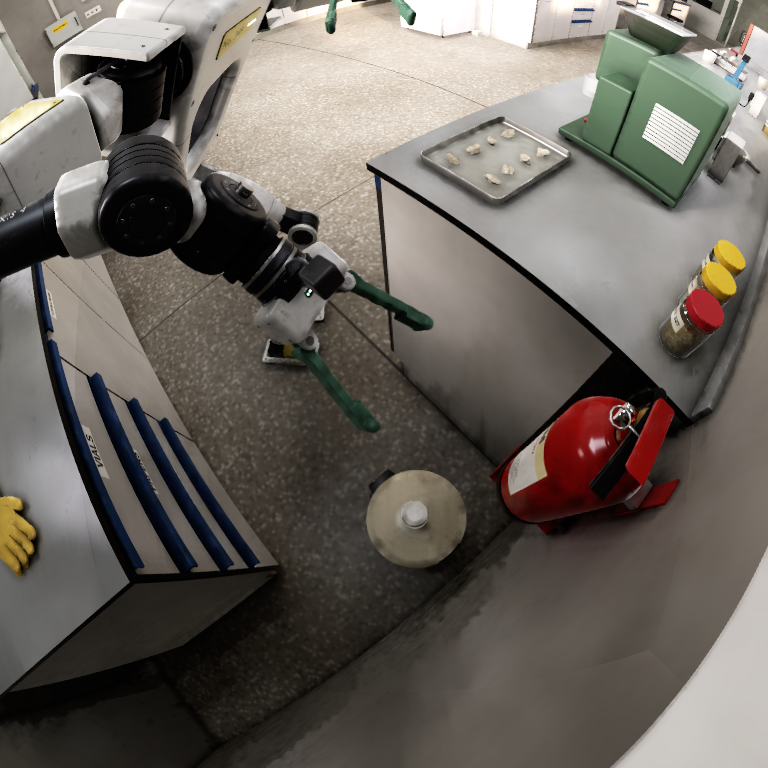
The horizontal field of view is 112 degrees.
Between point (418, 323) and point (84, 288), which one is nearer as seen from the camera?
point (418, 323)

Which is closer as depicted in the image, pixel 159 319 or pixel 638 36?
pixel 638 36

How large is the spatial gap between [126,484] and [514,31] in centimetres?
485.0

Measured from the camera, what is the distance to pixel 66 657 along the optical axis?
0.46 metres

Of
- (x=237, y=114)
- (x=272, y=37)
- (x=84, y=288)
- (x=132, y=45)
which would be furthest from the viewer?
(x=272, y=37)

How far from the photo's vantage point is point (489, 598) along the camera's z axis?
0.66m

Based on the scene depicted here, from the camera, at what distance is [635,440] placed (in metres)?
0.34

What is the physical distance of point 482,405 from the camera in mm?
1080

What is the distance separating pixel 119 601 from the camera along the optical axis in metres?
0.48

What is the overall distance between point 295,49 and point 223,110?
12.299 ft

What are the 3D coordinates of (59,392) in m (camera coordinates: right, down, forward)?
(-0.624, 0.016, 0.576)

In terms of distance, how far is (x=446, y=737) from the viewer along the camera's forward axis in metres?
0.29

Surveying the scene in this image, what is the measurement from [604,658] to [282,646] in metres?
1.22

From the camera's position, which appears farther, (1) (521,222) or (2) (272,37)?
(2) (272,37)

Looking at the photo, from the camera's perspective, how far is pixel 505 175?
2.196 ft

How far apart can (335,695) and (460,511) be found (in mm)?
589

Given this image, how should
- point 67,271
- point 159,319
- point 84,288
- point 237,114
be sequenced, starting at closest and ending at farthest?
1. point 67,271
2. point 84,288
3. point 159,319
4. point 237,114

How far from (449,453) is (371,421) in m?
0.99

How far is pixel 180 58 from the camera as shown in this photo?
38.2 cm

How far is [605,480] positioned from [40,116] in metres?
0.70

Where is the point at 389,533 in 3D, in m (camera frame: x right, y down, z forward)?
(0.013, 0.359, 0.900)

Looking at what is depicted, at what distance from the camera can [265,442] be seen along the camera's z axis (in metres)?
1.41

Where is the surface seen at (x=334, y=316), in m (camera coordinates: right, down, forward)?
(-0.205, -0.279, 1.604)
